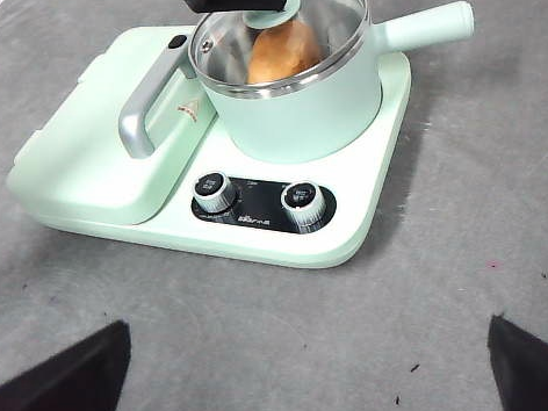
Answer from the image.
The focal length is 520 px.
How far is it from the surface at [343, 288] over to the potato seen at [282, 50]? (Unit: centimeters)
Answer:
20.5cm.
Can you tell how far the potato seen at [282, 50] is from the camera? (Unit: centimeters)
Answer:
43.5cm.
Where along the depth axis is the surface at [165, 406], counting from the camera? (Unit: centimeters)
Answer:
42.1cm.
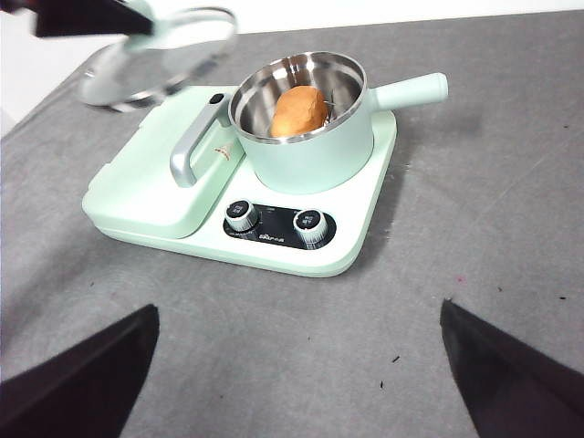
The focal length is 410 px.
How far is it from the surface at [406, 77] over to the table seen at [511, 229]? (Unit: centimeters)
Answer:
32.6cm.
Can you tell how far the table seen at [511, 229] is from the camera? (Unit: centimeters)
Answer:
44.0cm.
Where along the depth axis is the surface at [275, 356], counting from the camera? (Unit: centimeters)
Answer:
41.5cm.
